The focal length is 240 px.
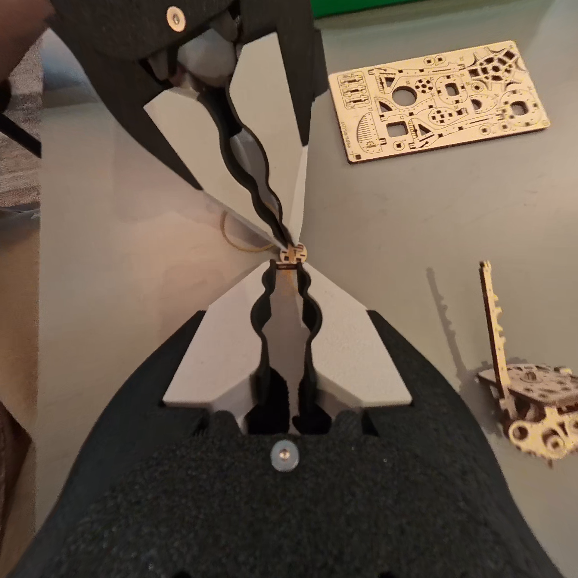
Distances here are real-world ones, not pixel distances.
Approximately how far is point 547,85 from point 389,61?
0.446 ft

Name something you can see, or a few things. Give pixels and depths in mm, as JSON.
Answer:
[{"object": "grey table", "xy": [406, 219], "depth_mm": 191}, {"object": "laser-cut plywood sheet", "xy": [438, 103], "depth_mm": 206}, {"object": "part-built model", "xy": [531, 406], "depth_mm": 132}, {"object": "small round wooden disc", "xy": [293, 253], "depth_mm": 177}, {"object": "upright toothed strip", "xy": [494, 325], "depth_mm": 143}]

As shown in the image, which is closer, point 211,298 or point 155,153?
point 155,153

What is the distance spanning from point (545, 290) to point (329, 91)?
0.236 m

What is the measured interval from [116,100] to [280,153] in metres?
0.072

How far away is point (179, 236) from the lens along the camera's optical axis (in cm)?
19.5

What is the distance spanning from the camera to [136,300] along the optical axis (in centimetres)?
18.6

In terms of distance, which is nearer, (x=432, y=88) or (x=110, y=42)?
(x=110, y=42)

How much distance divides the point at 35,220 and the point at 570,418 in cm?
48.2

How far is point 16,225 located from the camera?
268 mm

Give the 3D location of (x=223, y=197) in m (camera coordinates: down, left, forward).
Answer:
(-0.051, 0.036, 0.134)

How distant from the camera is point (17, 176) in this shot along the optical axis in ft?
3.179

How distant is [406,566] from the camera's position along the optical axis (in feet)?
0.122

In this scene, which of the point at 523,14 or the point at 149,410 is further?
the point at 523,14

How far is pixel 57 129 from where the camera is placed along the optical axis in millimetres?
219

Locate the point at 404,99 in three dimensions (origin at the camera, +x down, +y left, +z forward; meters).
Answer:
(-0.165, -0.101, 0.212)

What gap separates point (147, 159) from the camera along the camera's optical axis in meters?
0.210

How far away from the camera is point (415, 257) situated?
0.185 metres
